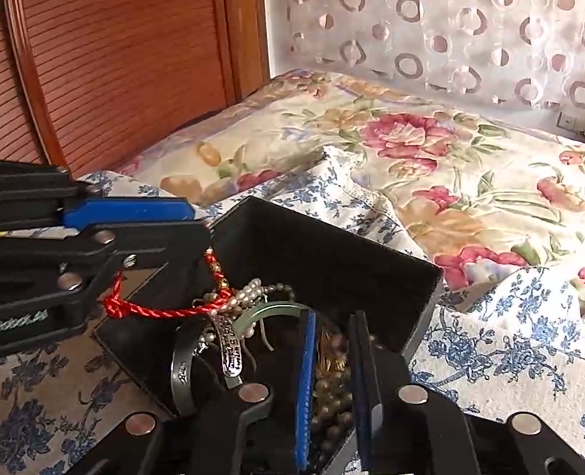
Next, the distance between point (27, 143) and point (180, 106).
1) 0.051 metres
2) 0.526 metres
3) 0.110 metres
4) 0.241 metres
2

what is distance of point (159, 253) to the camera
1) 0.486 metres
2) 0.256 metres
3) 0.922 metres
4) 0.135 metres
4

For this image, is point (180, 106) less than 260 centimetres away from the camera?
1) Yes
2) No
1

